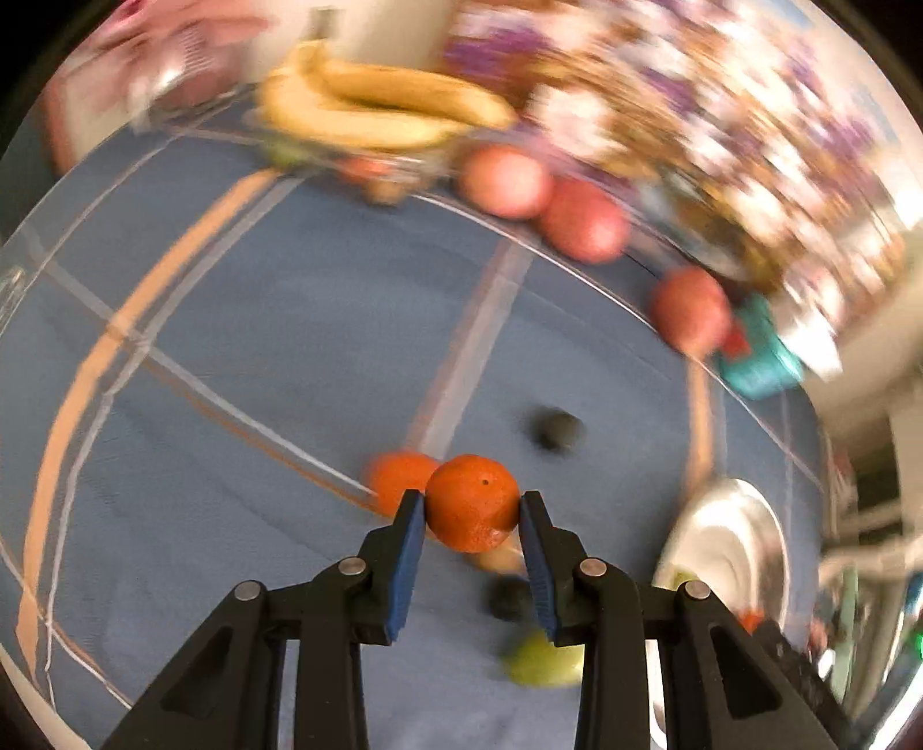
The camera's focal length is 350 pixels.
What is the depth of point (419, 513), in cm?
11.0
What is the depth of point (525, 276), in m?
0.25
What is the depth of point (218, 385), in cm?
16.4
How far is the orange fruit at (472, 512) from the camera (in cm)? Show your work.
Physical size ≈ 3.5 cm
Endpoints: (472, 454), (472, 552)
Apparent size = 552 - 454 = 98 px
Distance from the camera = focal length · physical size / apparent size = 350 · 3.5 / 98 = 12.5 cm
